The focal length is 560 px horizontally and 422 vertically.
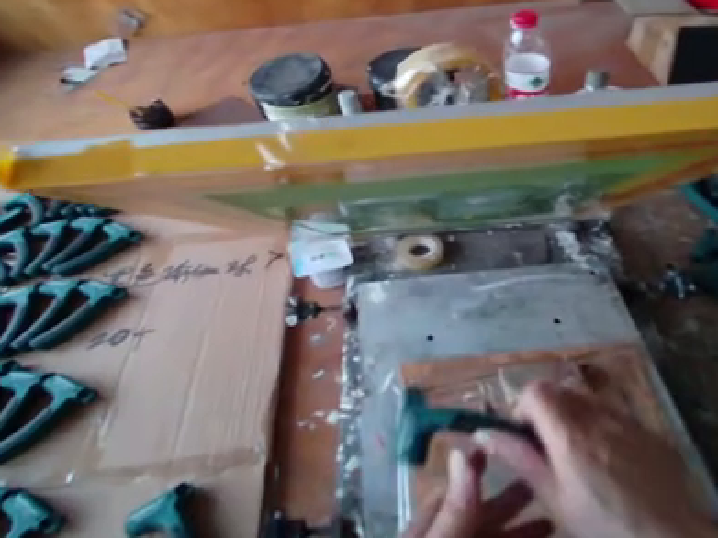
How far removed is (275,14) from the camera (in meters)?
1.153

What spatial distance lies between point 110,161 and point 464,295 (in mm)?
438

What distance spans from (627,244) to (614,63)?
0.534 m

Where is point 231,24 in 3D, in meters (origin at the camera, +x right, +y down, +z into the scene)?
(-0.306, -0.744, 1.200)

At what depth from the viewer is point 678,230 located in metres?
0.651

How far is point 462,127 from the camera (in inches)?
5.86

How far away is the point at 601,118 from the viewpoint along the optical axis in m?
0.144

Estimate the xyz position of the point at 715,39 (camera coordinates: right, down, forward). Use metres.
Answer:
(0.499, -0.413, 0.673)

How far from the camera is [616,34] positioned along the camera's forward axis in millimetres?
956

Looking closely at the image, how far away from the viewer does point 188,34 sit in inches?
48.46

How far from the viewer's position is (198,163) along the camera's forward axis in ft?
0.534

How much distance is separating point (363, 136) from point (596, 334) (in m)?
0.435

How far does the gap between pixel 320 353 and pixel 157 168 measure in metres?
0.502

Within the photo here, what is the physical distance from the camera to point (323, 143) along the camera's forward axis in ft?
0.512

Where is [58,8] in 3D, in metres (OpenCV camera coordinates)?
(-0.693, -0.777, 1.189)

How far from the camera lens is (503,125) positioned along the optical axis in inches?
5.82
